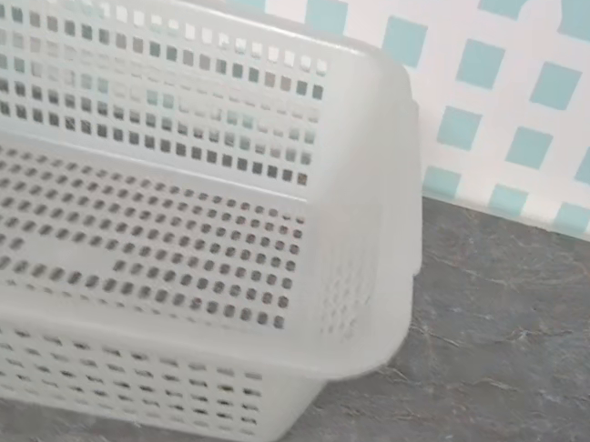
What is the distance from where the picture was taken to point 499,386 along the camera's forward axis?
13.49 inches

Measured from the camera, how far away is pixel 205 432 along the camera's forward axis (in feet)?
0.914

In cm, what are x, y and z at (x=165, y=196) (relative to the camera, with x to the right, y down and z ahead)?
(-8.3, -1.2, 42.2)

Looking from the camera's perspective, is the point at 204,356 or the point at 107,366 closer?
the point at 204,356

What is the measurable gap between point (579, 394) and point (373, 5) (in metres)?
0.295

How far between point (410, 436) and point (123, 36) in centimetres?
29.3

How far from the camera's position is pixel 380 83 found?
387mm

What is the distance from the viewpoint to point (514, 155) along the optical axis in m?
0.502

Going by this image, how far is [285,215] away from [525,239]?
0.620 ft

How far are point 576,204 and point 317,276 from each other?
0.896 feet

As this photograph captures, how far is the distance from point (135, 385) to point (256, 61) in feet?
0.753

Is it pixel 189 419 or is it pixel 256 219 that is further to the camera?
pixel 256 219

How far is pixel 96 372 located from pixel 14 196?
189 millimetres

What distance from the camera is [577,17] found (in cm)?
44.2

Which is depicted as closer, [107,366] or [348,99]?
[107,366]

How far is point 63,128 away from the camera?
0.442 meters

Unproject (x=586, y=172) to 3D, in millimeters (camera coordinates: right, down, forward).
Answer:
(245, -37, 497)

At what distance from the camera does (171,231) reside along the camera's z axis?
1.300 ft

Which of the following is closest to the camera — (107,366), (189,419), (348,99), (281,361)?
(281,361)

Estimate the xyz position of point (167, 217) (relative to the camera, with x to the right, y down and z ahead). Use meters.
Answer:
(-0.079, 0.001, 0.406)

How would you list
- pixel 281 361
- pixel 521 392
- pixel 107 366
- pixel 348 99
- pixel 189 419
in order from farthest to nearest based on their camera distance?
pixel 348 99 → pixel 521 392 → pixel 189 419 → pixel 107 366 → pixel 281 361

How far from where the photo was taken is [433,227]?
456mm

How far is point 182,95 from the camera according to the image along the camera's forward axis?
427 millimetres
